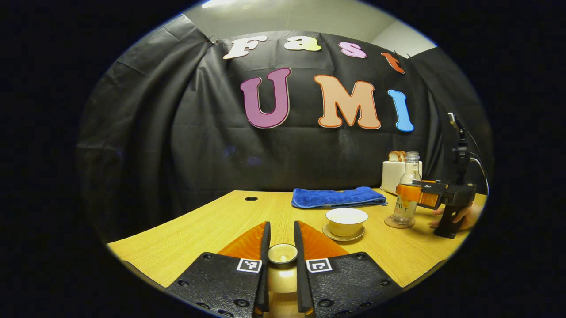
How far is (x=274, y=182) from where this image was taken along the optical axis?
2.181 feet

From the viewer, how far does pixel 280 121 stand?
58.1cm

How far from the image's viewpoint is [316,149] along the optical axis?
24.61 inches

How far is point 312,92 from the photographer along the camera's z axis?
597mm

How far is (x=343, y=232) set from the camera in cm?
21.8

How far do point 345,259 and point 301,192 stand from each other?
487mm

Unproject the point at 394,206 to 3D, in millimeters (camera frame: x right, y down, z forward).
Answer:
(377, 167, 344)

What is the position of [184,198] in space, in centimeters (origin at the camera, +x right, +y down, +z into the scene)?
(-48.3, 20.6, 55.6)

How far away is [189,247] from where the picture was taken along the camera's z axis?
0.548ft

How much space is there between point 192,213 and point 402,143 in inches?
38.92

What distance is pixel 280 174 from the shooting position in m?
0.658

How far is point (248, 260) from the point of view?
2.48 inches

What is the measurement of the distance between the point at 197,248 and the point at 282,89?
2.086ft

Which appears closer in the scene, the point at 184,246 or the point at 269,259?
the point at 269,259

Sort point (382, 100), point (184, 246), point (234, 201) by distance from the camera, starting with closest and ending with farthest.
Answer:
1. point (184, 246)
2. point (234, 201)
3. point (382, 100)

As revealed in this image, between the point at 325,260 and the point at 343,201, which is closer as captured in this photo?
the point at 325,260

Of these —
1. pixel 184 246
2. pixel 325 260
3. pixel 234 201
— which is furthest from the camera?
pixel 234 201

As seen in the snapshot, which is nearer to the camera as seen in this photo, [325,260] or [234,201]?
[325,260]

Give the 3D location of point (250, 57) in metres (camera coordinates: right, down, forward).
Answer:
(-0.194, -0.730, 0.617)

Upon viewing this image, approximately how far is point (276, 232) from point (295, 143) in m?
0.455

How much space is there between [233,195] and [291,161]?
0.319m

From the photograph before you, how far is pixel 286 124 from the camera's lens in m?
0.628

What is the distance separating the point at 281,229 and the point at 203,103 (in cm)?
73.2
